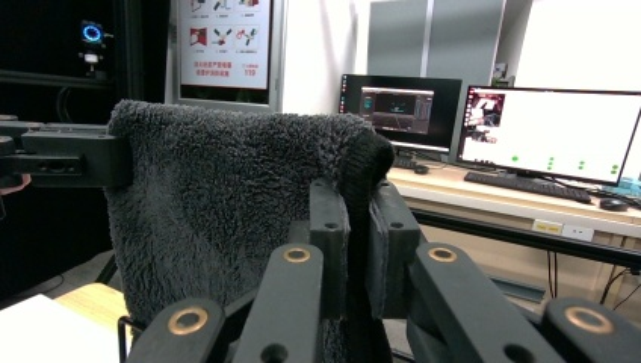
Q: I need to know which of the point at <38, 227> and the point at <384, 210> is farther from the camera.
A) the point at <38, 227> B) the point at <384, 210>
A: A) the point at <38, 227>
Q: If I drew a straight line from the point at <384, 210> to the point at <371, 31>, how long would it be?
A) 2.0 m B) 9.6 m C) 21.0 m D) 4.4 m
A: A) 2.0 m
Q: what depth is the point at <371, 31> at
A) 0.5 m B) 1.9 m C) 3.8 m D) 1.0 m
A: B) 1.9 m
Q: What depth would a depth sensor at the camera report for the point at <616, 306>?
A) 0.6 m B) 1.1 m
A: B) 1.1 m
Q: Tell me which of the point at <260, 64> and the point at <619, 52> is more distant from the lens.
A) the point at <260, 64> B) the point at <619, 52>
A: B) the point at <619, 52>
